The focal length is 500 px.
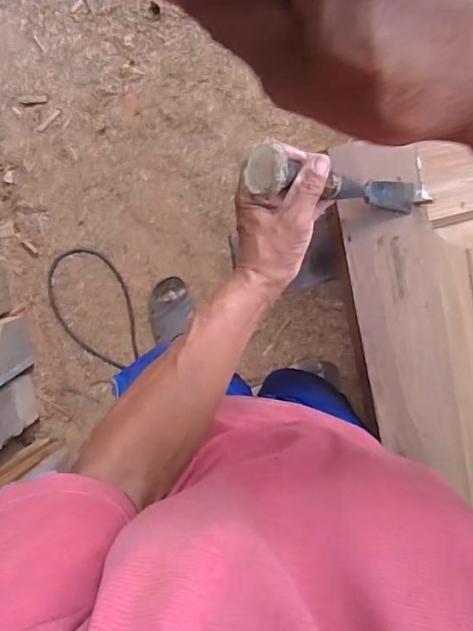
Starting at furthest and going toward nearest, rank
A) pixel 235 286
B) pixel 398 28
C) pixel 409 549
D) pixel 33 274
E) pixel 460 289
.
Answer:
pixel 33 274 → pixel 460 289 → pixel 235 286 → pixel 409 549 → pixel 398 28

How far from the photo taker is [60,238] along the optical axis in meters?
1.236

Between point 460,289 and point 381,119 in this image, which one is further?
point 460,289

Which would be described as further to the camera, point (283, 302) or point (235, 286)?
point (283, 302)

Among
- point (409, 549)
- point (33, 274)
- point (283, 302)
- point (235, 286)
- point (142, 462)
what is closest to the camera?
point (409, 549)

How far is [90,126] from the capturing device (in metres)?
1.218

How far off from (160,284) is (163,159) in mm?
322

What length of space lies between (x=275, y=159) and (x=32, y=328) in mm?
1004

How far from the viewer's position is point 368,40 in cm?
14.1

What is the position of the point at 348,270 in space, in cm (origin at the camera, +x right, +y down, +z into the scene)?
(12.6, -5.5, 61.3)

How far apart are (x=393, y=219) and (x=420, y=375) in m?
0.196

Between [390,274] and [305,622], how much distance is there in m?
0.464

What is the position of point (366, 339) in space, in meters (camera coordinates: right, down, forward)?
(0.150, 0.027, 0.633)

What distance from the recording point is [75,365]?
1263mm

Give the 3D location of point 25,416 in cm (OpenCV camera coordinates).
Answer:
(-52.3, 24.6, 118.4)

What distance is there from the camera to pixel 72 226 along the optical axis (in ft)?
4.072

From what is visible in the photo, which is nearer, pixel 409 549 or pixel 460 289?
pixel 409 549

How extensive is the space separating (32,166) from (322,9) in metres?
1.213

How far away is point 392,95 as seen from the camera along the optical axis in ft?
0.497

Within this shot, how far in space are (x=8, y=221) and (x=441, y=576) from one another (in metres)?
1.229

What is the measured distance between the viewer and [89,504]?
33.9 cm

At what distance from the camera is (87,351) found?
1271mm

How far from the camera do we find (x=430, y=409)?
67.2cm
